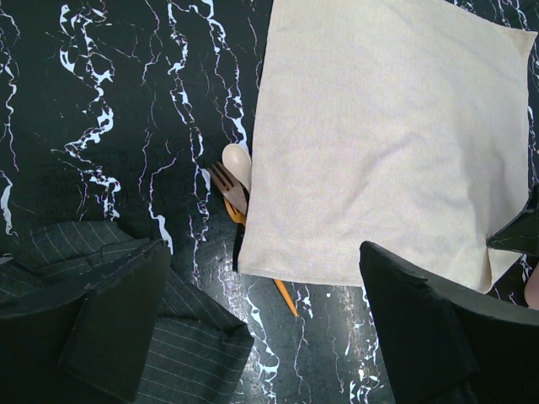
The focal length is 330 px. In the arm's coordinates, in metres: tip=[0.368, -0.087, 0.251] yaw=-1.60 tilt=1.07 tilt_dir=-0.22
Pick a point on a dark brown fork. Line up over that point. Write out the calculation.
Dark brown fork: at (229, 185)
Where the gripper would land: (199, 256)
Offset right in the image ≈ 0.028 m
Offset up in the image ≈ 0.081 m
Image right, in the arm's axes = (cos(yaw), sin(yaw)) = (cos(-1.60), sin(-1.60)) = (-0.029, -1.000)
Image up, in the arm's axes = (-sin(yaw), cos(yaw)) = (1.000, -0.029)
Move = offset right × image right + offset up × image up = 0.028 × (-0.029, -1.000) + 0.081 × (1.000, -0.029) = (0.080, -0.030) m
Target = tip + move = (0.368, -0.087) + (0.080, -0.030) = (0.448, -0.117) m
Distance to move = √(0.080² + (-0.030)²) = 0.085 m
Lined up before moving (within 0.02 m)? 0.085 ≥ 0.02, so no
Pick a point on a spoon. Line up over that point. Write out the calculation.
Spoon: at (237, 159)
Where the gripper would land: (199, 256)
Offset right in the image ≈ 0.036 m
Offset up in the image ≈ 0.114 m
Image right, in the arm's axes = (cos(yaw), sin(yaw)) = (cos(-1.60), sin(-1.60)) = (-0.029, -1.000)
Image up, in the arm's axes = (-sin(yaw), cos(yaw)) = (1.000, -0.029)
Move = offset right × image right + offset up × image up = 0.036 × (-0.029, -1.000) + 0.114 × (1.000, -0.029) = (0.113, -0.039) m
Target = tip + move = (0.368, -0.087) + (0.113, -0.039) = (0.481, -0.126) m
Distance to move = √(0.113² + (-0.039)²) = 0.120 m
Lined up before moving (within 0.02 m)? 0.120 ≥ 0.02, so no
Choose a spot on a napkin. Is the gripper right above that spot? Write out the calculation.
Napkin: at (390, 138)
Where the gripper would land: (199, 256)
Offset right in the image ≈ 0.265 m
Offset up in the image ≈ 0.176 m
Image right, in the arm's axes = (cos(yaw), sin(yaw)) = (cos(-1.60), sin(-1.60)) = (-0.029, -1.000)
Image up, in the arm's axes = (-sin(yaw), cos(yaw)) = (1.000, -0.029)
Move = offset right × image right + offset up × image up = 0.265 × (-0.029, -1.000) + 0.176 × (1.000, -0.029) = (0.168, -0.270) m
Target = tip + move = (0.368, -0.087) + (0.168, -0.270) = (0.536, -0.357) m
Distance to move = √(0.168² + (-0.270)²) = 0.318 m
Lined up (within 0.02 m)? 0.318 ≥ 0.02, so no
